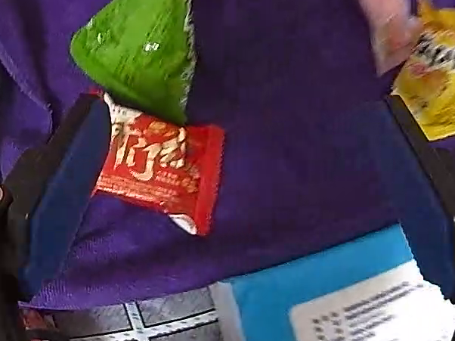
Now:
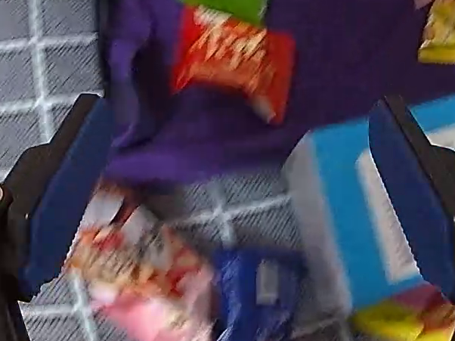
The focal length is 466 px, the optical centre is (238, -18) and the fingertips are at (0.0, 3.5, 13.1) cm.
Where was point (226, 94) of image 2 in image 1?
[139, 209]
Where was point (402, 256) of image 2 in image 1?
out of view
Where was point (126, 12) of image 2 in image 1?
[19, 99]
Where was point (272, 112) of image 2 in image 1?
[194, 228]
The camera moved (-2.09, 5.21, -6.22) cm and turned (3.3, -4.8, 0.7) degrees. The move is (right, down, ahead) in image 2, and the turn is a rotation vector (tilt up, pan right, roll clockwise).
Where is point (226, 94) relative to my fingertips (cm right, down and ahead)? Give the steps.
In image 1: (139, 209)
Lens distortion: too large to triangulate
Depth by eye ≈ 25.6 cm
Right of the camera ≈ -0.7 cm
Down from the camera ≈ 6.3 cm
From the fingertips = (right, down, depth) - fingertips = (-0.7, 6.3, 25.6) - (0.0, 3.5, 13.1) = (-0.7, 2.8, 12.5) cm
Is that point where the fingertips would close? no
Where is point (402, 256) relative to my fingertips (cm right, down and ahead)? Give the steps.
In image 1: out of view, so can't triangulate
Depth by eye ≈ 17.1 cm
Right of the camera ≈ 7.2 cm
Down from the camera ≈ 12.1 cm
From the fingertips = (right, down, depth) - fingertips = (7.2, 12.1, 17.1) - (0.0, 3.5, 13.1) = (7.2, 8.6, 4.0) cm
Is that point where the fingertips would close? no
